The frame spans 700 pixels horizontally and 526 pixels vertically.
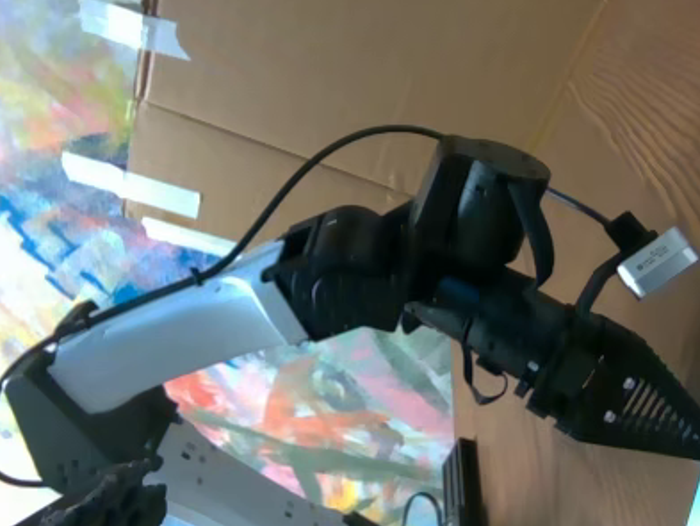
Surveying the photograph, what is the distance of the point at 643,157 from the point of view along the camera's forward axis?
1.714 feet

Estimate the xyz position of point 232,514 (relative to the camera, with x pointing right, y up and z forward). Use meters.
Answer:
(-0.098, -0.213, 0.496)

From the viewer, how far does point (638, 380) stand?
12.17 inches

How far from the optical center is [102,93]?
3.086 ft

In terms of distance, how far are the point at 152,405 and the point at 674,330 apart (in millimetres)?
410

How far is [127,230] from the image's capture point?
106.2 cm

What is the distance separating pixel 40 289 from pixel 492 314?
41.35 inches

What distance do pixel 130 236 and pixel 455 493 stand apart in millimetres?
719

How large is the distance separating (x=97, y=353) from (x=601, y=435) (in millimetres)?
335

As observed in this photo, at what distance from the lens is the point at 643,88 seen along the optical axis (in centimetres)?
56.9

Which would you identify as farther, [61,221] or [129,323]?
[61,221]

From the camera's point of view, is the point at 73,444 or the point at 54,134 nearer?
the point at 73,444

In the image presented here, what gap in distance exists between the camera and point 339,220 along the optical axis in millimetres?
375

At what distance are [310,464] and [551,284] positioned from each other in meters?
0.868

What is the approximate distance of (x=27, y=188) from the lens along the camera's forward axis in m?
1.045

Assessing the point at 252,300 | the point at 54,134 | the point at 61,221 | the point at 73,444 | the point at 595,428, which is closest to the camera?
the point at 595,428

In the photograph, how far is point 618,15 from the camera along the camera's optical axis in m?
0.702

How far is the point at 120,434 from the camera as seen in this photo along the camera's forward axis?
1.487ft

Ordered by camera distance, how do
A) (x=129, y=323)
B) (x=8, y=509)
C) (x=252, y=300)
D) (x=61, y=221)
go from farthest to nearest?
(x=8, y=509) > (x=61, y=221) > (x=129, y=323) > (x=252, y=300)

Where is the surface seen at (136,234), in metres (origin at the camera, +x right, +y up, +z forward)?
(-0.370, 0.049, 1.064)

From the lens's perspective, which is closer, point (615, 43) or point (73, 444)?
point (73, 444)

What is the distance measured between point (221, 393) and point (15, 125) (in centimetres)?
61.4

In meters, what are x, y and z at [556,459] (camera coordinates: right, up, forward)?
(0.189, -0.179, 0.504)
